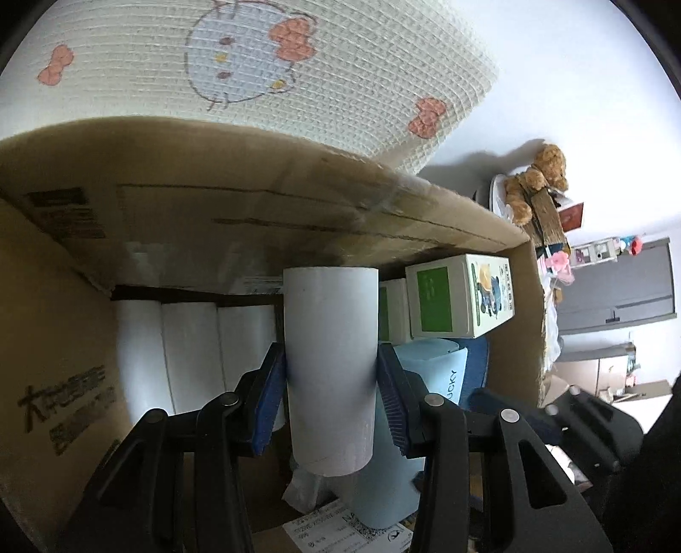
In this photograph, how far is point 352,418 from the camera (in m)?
0.103

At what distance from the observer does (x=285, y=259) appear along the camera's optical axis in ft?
0.381

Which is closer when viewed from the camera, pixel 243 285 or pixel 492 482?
pixel 492 482

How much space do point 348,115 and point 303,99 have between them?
2.09 inches

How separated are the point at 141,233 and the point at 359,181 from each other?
0.069 meters

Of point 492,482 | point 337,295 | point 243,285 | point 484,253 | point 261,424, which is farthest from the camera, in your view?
point 484,253

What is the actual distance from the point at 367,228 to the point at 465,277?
0.232 feet

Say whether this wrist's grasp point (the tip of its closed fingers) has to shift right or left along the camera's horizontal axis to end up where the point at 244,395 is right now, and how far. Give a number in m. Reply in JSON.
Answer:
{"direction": "left", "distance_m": 0.031}

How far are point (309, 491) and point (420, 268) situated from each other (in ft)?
0.658

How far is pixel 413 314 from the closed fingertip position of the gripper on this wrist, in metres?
0.060

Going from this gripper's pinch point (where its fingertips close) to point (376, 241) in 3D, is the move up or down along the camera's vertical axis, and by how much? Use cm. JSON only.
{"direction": "up", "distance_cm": 5.3}

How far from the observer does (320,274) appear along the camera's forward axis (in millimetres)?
96

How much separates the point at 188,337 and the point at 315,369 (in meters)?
0.110

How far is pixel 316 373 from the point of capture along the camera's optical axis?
0.326ft

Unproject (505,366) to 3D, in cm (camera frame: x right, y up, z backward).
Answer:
(14.6, -7.2, -18.3)

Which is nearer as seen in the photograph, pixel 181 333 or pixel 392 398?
pixel 392 398

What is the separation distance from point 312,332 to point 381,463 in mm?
111

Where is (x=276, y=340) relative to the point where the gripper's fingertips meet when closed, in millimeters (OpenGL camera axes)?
(-44, -8, -60)

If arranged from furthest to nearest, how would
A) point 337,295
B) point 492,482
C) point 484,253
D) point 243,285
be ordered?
point 484,253 → point 243,285 → point 337,295 → point 492,482

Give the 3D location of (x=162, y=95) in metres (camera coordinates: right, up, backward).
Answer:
(-0.167, 0.181, -0.161)

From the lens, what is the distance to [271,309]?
19.1 cm

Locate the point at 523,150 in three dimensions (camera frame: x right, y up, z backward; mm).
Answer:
(474, 335, -469)

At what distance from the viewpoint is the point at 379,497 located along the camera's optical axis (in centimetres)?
13.5

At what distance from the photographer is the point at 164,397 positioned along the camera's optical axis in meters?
0.142

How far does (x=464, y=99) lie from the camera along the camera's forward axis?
0.197 meters

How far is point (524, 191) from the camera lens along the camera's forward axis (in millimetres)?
501

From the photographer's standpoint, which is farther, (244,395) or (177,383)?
(177,383)
